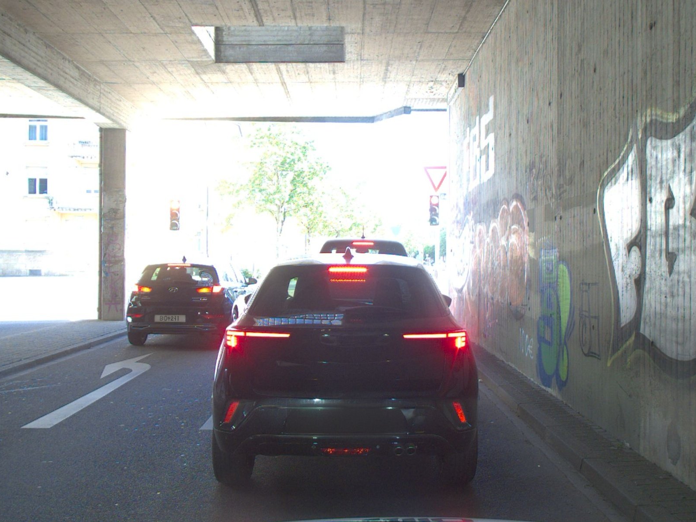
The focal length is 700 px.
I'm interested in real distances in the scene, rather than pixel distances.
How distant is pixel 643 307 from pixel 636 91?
161 cm

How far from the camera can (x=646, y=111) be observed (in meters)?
5.21

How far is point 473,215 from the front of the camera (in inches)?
499

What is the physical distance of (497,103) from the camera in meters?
10.6

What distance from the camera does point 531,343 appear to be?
8.57m

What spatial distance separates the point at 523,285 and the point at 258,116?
10065 millimetres

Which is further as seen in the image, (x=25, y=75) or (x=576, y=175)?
(x=25, y=75)

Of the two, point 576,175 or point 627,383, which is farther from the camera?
point 576,175

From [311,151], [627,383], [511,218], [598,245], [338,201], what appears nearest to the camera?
[627,383]

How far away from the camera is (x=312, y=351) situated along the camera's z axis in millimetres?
4293

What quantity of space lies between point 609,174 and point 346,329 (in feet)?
10.0

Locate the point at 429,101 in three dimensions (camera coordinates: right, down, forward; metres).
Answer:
(1.85, -3.45, 15.85)

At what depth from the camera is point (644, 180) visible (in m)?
5.23

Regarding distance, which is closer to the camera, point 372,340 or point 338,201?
point 372,340

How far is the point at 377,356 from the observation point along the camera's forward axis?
430cm

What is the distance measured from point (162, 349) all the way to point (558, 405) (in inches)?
276

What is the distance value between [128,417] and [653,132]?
17.2 ft

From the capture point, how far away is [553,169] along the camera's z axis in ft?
25.0

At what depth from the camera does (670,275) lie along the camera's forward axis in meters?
4.83

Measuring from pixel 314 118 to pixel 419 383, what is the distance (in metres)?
14.0

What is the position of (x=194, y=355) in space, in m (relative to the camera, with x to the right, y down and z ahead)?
(-2.39, 1.41, 11.08)

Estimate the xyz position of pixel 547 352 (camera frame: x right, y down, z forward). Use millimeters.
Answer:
(2232, 972, 7767)

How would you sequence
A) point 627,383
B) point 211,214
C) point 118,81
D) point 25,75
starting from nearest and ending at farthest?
1. point 627,383
2. point 25,75
3. point 118,81
4. point 211,214
